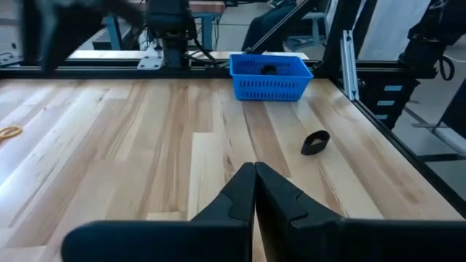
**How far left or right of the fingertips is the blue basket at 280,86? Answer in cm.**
7cm to the right

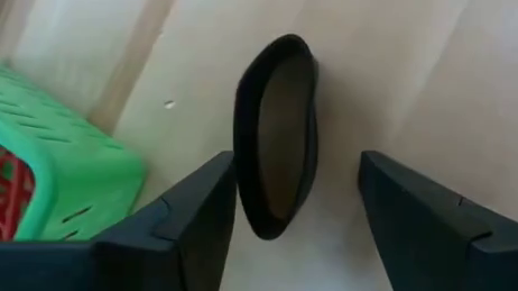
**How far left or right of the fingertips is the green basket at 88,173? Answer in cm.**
6cm to the left

